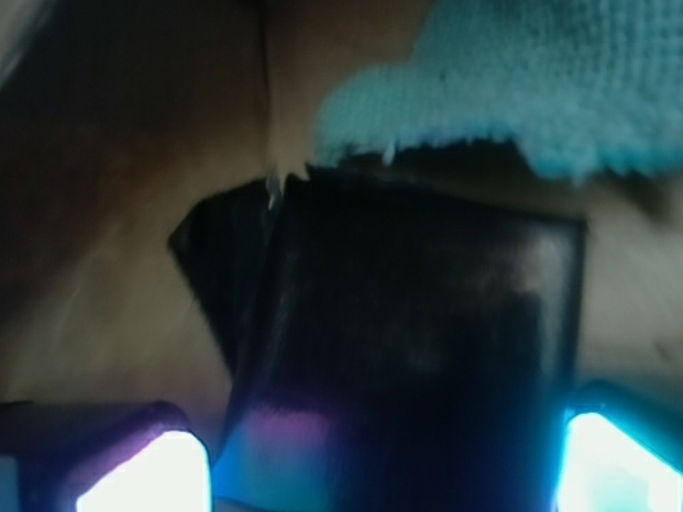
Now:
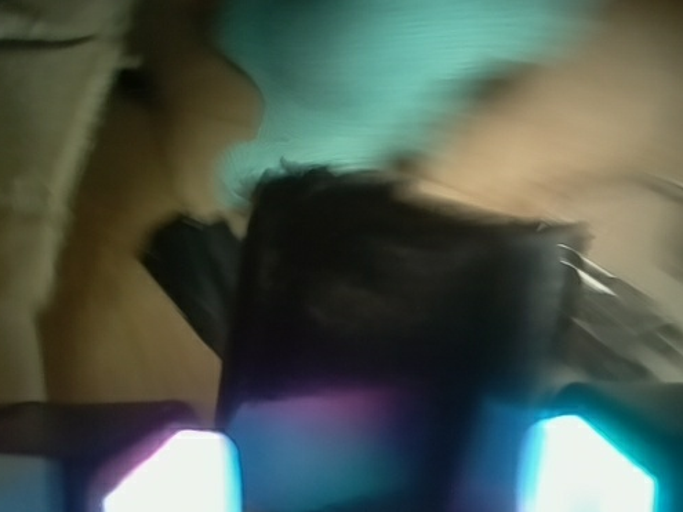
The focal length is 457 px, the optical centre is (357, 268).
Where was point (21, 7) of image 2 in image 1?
moved
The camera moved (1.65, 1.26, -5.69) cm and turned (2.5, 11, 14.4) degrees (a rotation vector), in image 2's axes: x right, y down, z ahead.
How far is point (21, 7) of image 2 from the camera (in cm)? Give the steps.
In image 1: it moved, so can't triangulate
Estimated depth ≈ 6.8 cm
